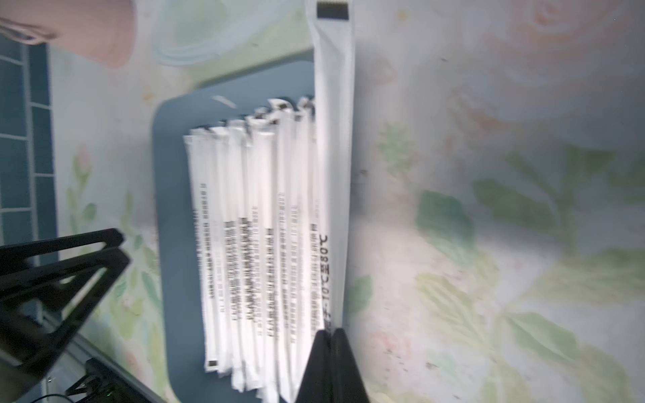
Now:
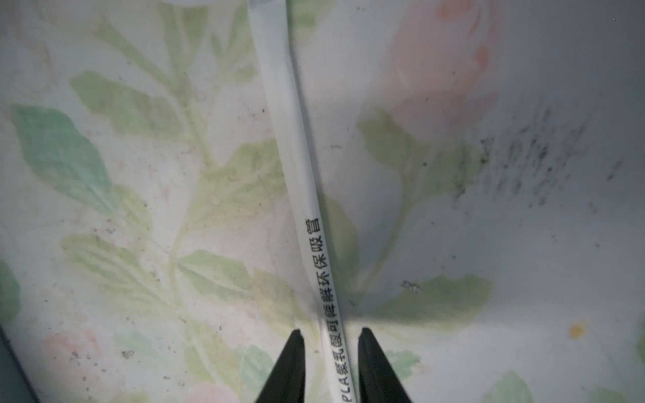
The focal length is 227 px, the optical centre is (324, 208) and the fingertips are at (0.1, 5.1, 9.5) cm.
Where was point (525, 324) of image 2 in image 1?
out of view
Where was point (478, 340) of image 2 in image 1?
out of view
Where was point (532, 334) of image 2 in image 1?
out of view
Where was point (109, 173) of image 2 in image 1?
[475, 241]
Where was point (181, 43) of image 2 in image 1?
[578, 172]
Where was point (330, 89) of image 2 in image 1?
out of view
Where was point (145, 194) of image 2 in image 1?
[500, 262]
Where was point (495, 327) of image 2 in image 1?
out of view
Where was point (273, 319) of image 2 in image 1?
[589, 391]
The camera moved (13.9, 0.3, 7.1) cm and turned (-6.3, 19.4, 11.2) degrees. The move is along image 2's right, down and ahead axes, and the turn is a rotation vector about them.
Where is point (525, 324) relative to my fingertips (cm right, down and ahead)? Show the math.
Same point in image 1: out of view, so can't triangulate
Estimated depth ≈ 10.6 cm
Right of the camera ≈ 9.4 cm
Down from the camera ≈ 5.1 cm
Offset = (right, down, depth) - fingertips = (9.4, 5.1, 10.6) - (0.1, 5.1, 9.5) = (9.3, 0.0, 1.1) cm
Between the fingers? no
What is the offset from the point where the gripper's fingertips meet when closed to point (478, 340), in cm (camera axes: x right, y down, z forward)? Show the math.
Same point in image 1: out of view, so can't triangulate
Estimated depth ≈ 10.9 cm
Right of the camera ≈ 7.4 cm
Down from the camera ≈ 5.9 cm
Offset = (right, down, depth) - fingertips = (7.4, 5.9, 10.9) - (0.1, 5.1, 9.5) = (7.3, 0.8, 1.4) cm
Between the fingers? no
